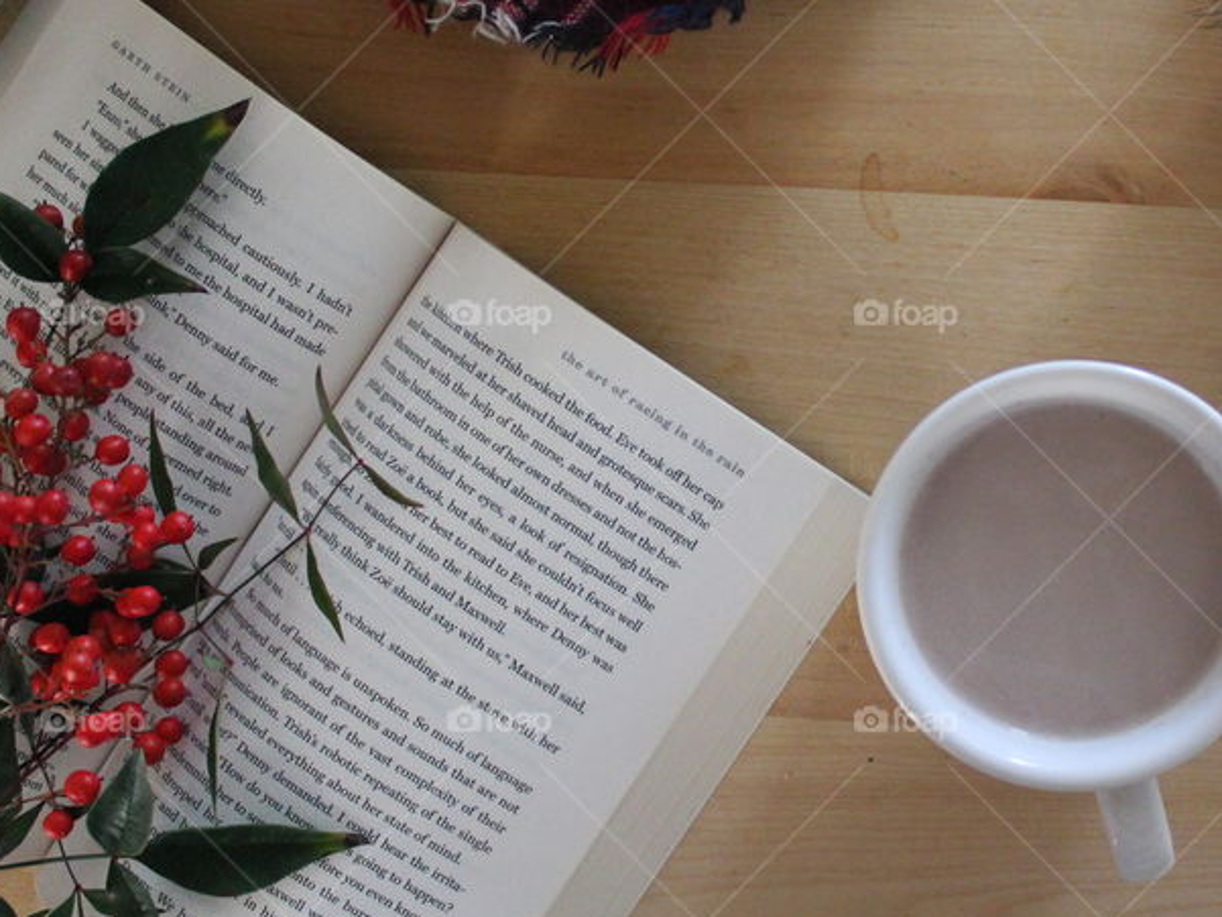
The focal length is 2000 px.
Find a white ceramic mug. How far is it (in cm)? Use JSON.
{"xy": [1149, 737], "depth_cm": 46.3}
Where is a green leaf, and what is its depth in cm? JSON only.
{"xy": [240, 854], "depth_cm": 50.2}
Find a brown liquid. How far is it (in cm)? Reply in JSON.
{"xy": [1070, 570], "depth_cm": 47.7}
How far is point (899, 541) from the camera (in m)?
0.46
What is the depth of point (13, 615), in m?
0.48
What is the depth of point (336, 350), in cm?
51.7
